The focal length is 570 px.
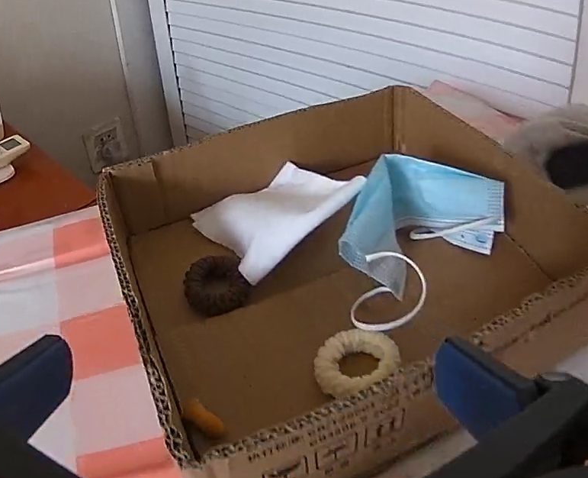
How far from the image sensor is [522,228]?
0.360 metres

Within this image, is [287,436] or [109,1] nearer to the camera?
[287,436]

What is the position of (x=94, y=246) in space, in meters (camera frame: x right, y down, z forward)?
(-0.156, 0.007, 0.427)

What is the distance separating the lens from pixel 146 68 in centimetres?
101.7

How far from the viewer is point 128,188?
39.6 centimetres

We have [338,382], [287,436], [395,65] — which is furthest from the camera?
[395,65]

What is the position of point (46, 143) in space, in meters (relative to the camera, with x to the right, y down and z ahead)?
(-0.446, -0.171, 0.950)

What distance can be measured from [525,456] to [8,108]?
98.3cm

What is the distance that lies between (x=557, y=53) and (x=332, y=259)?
1.082 feet

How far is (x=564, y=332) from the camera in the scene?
0.915ft

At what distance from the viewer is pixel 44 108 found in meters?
0.920

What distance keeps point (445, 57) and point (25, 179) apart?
1.683 ft

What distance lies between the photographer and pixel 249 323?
0.335 metres

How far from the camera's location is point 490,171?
0.377 m

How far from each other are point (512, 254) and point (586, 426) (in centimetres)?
30.0

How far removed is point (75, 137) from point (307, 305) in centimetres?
80.0

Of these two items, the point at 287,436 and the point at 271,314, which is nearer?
the point at 287,436

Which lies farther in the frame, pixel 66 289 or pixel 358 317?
pixel 66 289

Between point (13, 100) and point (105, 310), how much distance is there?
666 mm

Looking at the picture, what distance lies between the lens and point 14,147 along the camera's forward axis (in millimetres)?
638

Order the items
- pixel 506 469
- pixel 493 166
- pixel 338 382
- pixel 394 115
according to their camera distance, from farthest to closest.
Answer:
1. pixel 394 115
2. pixel 493 166
3. pixel 338 382
4. pixel 506 469

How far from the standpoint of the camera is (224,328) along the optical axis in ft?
1.091

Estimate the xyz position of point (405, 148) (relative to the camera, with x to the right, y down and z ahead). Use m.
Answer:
(0.095, -0.076, 0.473)
